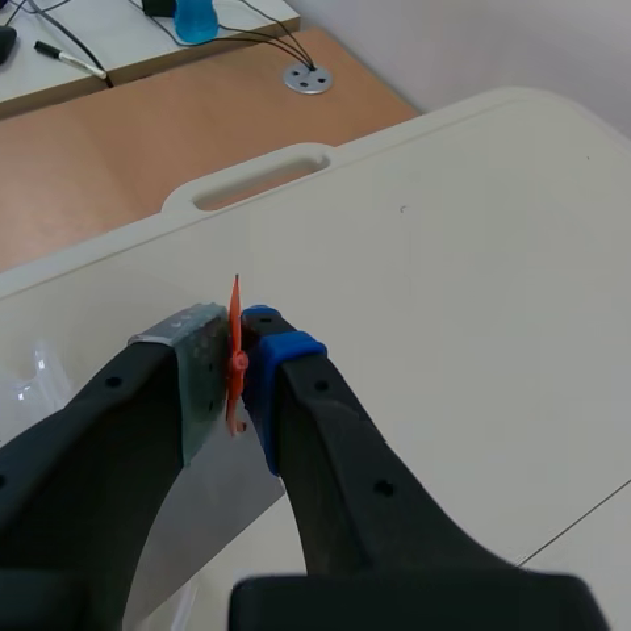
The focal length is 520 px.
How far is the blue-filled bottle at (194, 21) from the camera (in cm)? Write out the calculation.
Physical size ≈ 6.3 cm
Endpoints: (175, 21), (217, 21)
Size in the image = 217 - 175 = 42 px
Depth = focal length · physical size / size in the image = 520 · 6.3 / 42 = 78.0 cm
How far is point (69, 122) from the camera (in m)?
0.696
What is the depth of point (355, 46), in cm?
80.2
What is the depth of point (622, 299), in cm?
30.9
